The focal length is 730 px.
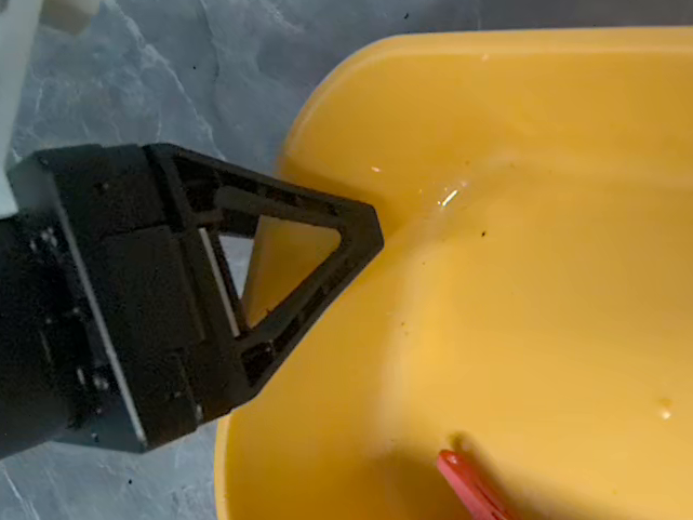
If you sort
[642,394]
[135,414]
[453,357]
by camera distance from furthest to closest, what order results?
[453,357] > [642,394] > [135,414]

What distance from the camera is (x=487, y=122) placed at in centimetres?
23.1

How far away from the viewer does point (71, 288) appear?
0.566 feet

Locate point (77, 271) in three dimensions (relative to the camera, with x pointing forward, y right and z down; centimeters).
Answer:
(17.2, -5.2, 0.3)

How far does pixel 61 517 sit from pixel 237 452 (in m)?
0.255

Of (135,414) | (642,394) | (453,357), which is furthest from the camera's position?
(453,357)

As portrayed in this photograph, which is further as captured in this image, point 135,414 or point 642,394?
point 642,394

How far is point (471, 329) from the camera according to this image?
0.252 meters

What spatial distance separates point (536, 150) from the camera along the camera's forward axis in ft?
0.771

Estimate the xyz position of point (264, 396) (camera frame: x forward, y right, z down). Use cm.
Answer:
(23.6, -2.3, 4.0)

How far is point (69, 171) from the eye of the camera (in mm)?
178

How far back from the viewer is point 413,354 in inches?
10.50

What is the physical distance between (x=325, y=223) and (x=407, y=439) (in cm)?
8.3

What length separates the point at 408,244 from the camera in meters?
0.267

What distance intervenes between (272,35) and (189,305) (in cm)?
22.6

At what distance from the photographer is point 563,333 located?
22.5 centimetres

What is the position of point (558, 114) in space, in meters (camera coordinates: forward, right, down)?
(0.207, 0.062, -0.040)

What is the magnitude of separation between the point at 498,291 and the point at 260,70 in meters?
0.185

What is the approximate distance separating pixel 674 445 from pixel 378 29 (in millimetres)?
207

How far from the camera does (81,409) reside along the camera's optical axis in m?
0.177

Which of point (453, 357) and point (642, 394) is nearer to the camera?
point (642, 394)

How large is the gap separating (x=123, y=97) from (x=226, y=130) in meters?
0.103
